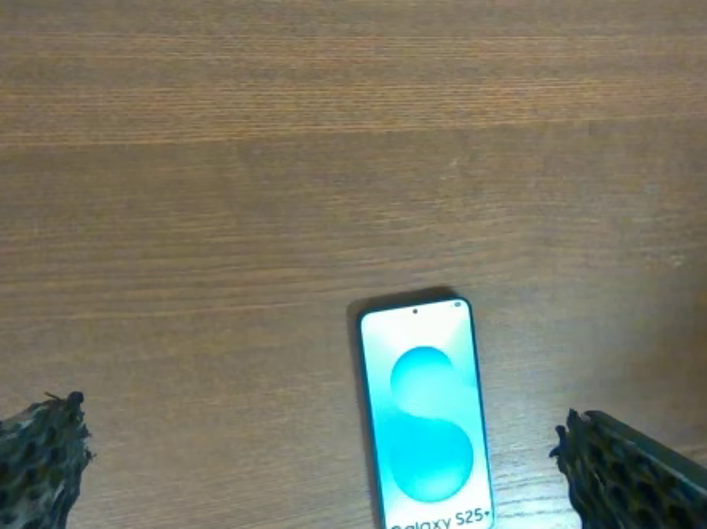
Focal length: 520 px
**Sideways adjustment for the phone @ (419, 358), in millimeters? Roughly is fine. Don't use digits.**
right fifty-five millimetres

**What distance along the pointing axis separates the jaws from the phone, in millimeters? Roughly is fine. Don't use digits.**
one hundred ninety-five millimetres

